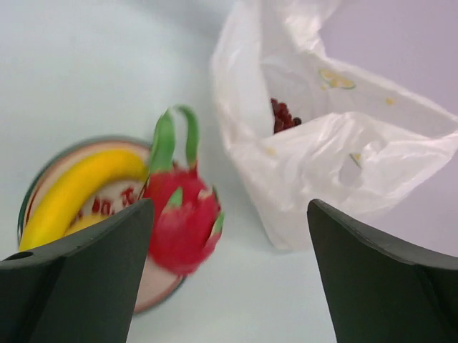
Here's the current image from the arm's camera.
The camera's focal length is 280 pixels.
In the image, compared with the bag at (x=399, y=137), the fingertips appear lower.
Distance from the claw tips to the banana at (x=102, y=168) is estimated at 18.4cm.
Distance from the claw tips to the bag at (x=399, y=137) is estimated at 23.7cm.
